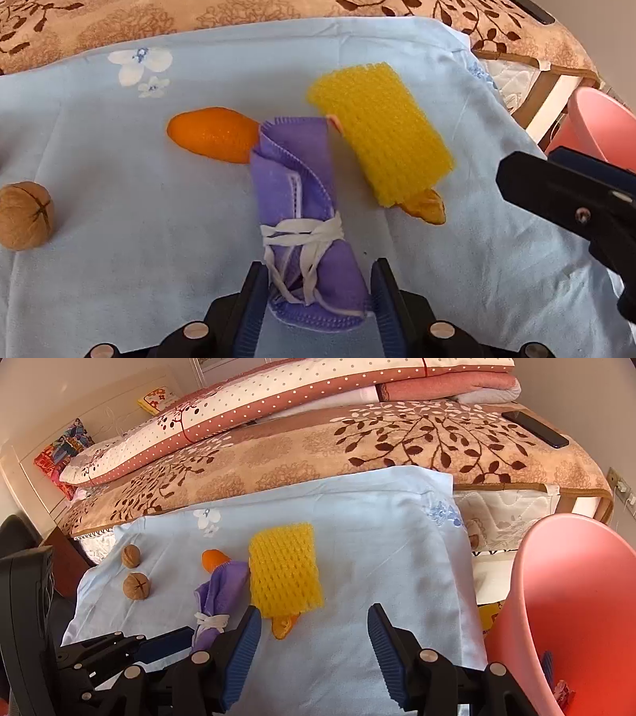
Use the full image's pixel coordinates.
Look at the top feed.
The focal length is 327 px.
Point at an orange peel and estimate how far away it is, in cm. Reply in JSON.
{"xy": [213, 141], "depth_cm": 16.1}
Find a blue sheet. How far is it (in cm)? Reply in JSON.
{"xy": [106, 287], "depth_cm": 11.6}
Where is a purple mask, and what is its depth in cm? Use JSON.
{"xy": [308, 218], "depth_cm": 12.6}
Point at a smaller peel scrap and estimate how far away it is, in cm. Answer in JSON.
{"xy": [426, 208], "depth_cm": 15.0}
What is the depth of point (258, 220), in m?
0.150
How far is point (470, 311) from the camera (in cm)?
13.6
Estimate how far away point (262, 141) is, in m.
0.143
